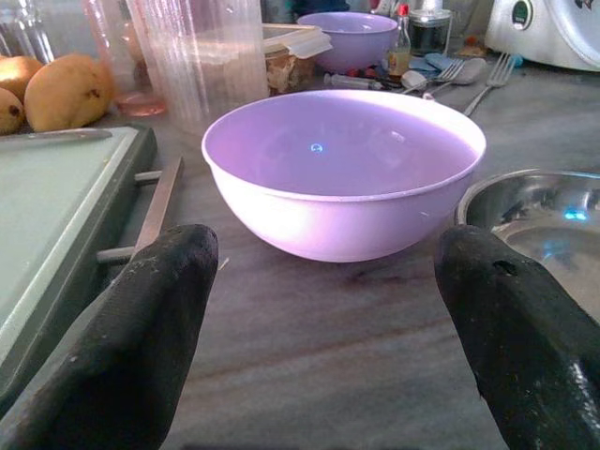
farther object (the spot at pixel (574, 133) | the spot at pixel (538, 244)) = the spot at pixel (574, 133)
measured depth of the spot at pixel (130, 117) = 41.2 centimeters
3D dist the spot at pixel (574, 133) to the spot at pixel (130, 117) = 43.8 centimeters
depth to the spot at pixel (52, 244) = 19.4 centimeters
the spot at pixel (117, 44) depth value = 40.5 centimeters
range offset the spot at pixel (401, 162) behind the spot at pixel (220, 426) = 9.5 centimeters
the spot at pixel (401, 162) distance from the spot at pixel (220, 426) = 17.0 centimeters
